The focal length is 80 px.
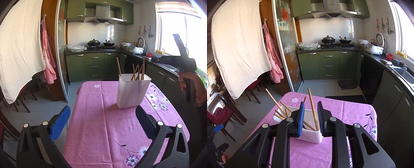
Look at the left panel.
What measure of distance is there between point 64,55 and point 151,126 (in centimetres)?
173.1

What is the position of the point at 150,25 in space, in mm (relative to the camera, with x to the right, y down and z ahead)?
(1108, -1378, 1216)

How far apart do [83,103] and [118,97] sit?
0.176m

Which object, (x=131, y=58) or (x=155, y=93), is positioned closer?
(x=155, y=93)

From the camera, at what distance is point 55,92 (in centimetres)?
123.4

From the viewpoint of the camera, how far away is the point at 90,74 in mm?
1886

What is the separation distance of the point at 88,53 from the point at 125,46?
0.870m

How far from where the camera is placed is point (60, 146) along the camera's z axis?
2.130 feet

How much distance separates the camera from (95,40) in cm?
166.6

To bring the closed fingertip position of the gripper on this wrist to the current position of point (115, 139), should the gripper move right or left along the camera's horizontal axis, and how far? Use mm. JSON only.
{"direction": "right", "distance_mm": 45}

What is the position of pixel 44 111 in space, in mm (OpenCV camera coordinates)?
(-1034, 484, 1081)

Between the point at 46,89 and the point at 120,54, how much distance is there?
2.052 m

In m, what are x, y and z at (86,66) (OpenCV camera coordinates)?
(-0.373, -0.412, 1.744)

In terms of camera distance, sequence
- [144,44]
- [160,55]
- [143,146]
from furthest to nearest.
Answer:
[144,44]
[160,55]
[143,146]

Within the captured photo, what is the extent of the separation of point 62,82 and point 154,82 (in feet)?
4.653

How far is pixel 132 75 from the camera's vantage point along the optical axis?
343 millimetres

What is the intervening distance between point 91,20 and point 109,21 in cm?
45.3

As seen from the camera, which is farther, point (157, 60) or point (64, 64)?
point (64, 64)

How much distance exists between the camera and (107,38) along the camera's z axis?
201.2 cm

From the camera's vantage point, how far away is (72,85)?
1.844m

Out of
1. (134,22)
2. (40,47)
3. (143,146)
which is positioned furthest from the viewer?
(134,22)

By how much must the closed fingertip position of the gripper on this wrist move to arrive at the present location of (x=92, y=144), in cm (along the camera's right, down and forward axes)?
(-3.4, 17.2, 8.9)

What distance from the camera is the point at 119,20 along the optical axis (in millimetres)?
1422

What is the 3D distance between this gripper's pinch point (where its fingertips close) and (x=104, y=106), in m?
0.263

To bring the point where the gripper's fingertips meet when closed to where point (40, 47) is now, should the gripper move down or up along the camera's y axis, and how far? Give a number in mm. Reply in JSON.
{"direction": "up", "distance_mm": 524}

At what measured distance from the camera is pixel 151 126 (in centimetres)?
6.4

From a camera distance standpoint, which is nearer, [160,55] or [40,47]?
[40,47]
